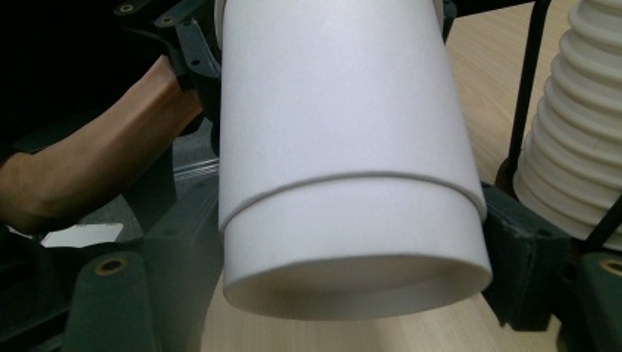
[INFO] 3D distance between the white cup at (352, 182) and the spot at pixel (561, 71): 16.0 centimetres
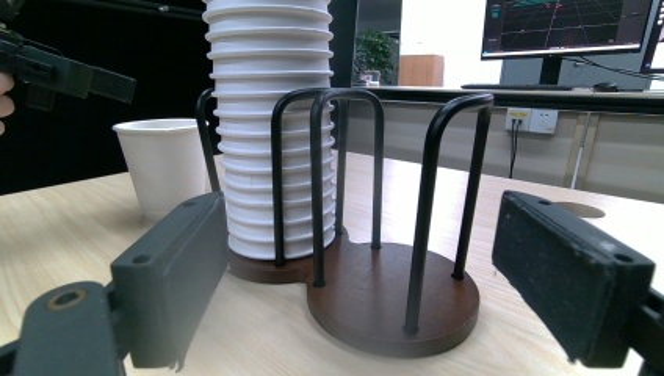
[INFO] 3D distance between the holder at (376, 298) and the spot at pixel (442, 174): 33.7 centimetres
